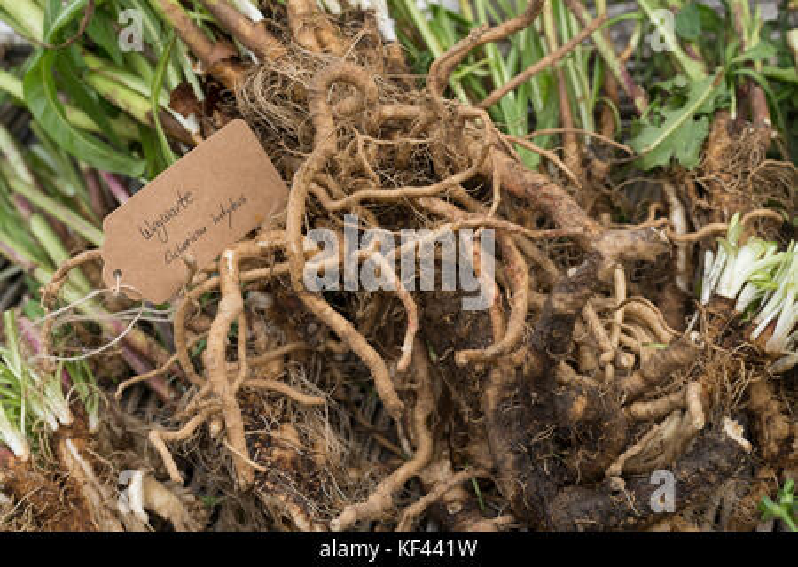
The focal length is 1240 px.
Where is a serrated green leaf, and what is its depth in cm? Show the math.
Position in the image: (61, 124)
Opposite edges: (25, 75), (130, 176)
Apparent size = √((130 - 25)² + (176 - 75)²) = 146 px
Real size ≈ 7.4 cm
Depth = focal length × real size / apparent size = 1240 × 7.4 / 146 = 62.8 cm
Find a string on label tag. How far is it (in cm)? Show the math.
Position in the image: (94, 318)
Opposite edges: (34, 357), (172, 309)
Apparent size = √((172 - 34)² + (357 - 309)²) = 146 px
Real size ≈ 7.3 cm
Depth = focal length × real size / apparent size = 1240 × 7.3 / 146 = 62.0 cm
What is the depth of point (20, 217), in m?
0.703
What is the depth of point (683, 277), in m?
0.624
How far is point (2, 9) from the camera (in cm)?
63.3
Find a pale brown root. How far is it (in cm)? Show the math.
Position in the image: (406, 468)
Opposite edges: (348, 528), (426, 353)
Apparent size = √((426 - 348)² + (528 - 353)²) = 192 px
Real size ≈ 9.0 cm
Depth = focal length × real size / apparent size = 1240 × 9.0 / 192 = 58.1 cm
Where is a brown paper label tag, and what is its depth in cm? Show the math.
Position in the image: (190, 213)
Opposite edges: (105, 284), (265, 153)
Apparent size = √((265 - 105)² + (284 - 153)²) = 207 px
Real size ≈ 9.6 cm
Depth = focal length × real size / apparent size = 1240 × 9.6 / 207 = 57.5 cm
